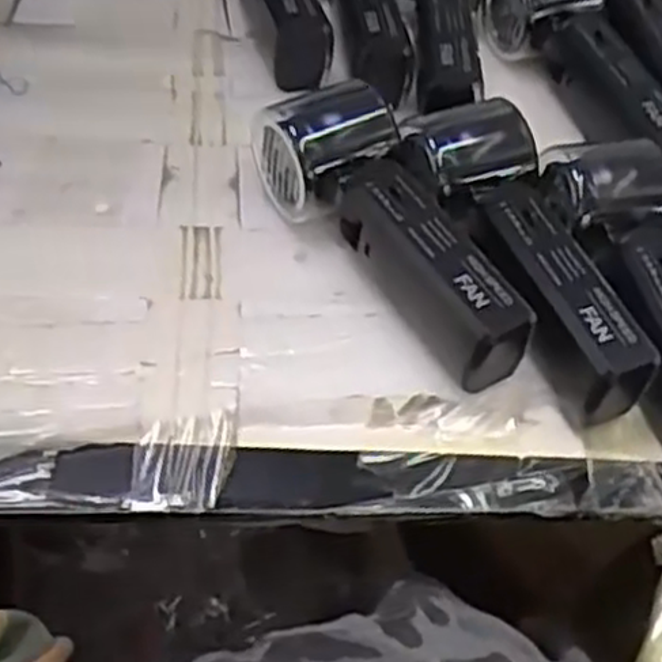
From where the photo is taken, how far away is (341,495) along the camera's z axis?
37.1cm

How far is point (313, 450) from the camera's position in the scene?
0.39 meters

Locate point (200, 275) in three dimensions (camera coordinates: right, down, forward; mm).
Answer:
(-58, -25, 421)

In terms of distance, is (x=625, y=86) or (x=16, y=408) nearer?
(x=16, y=408)

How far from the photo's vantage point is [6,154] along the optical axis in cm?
46.7

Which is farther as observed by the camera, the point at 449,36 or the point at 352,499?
the point at 449,36

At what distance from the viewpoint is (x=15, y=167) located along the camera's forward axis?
1.516ft

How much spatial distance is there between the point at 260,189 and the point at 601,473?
0.20 metres

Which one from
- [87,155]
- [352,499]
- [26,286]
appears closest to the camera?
[352,499]

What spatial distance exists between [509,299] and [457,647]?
0.446 feet

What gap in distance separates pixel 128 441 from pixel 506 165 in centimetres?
21.0

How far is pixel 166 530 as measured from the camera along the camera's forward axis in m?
0.88

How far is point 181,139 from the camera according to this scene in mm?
485

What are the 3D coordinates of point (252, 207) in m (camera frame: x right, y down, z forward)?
(-0.038, -0.059, 0.451)

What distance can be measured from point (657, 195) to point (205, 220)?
0.21 meters

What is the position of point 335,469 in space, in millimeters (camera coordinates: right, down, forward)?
(2, 55, 380)

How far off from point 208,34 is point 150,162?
4.31 inches

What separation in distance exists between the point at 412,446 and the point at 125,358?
0.405 feet

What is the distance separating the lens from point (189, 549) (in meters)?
0.88

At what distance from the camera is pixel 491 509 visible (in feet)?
1.24

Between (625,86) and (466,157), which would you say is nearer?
(466,157)

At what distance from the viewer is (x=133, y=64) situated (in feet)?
1.65

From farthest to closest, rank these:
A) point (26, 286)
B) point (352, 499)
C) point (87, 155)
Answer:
point (87, 155) → point (26, 286) → point (352, 499)
